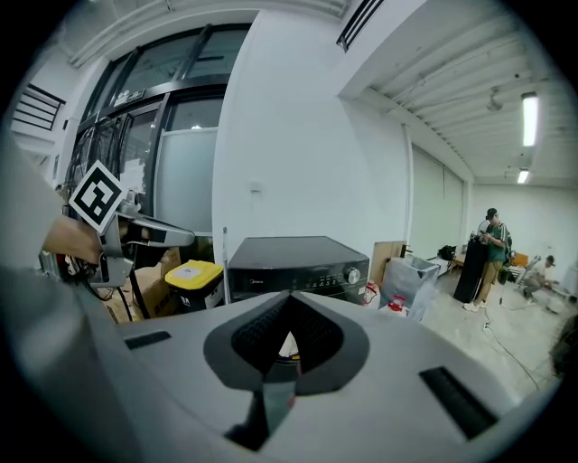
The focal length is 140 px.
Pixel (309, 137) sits 116cm from the camera.
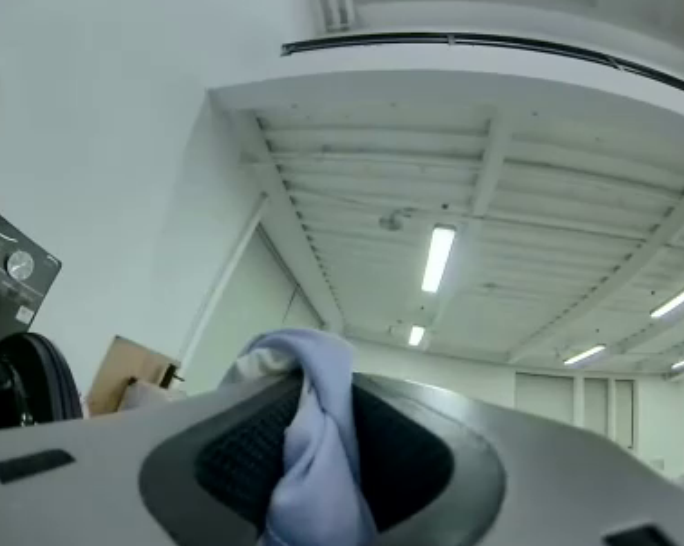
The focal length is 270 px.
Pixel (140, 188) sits 132cm from the camera.
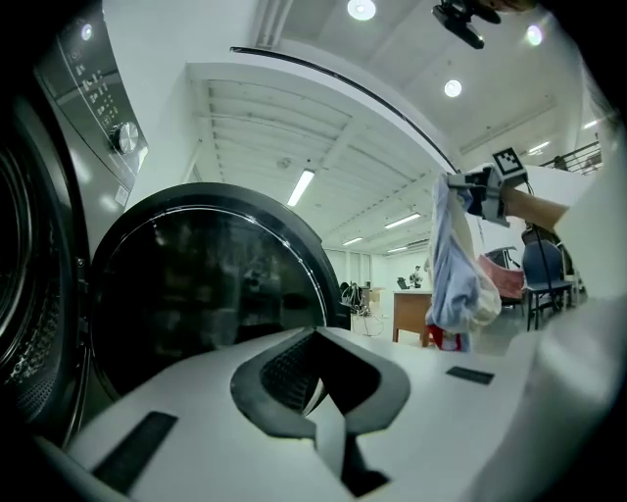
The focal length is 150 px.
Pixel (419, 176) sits 246cm from the camera.
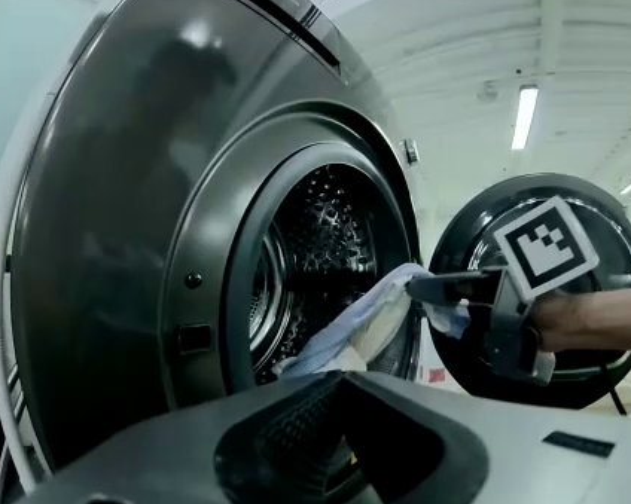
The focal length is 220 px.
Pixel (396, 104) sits 240cm from the camera.
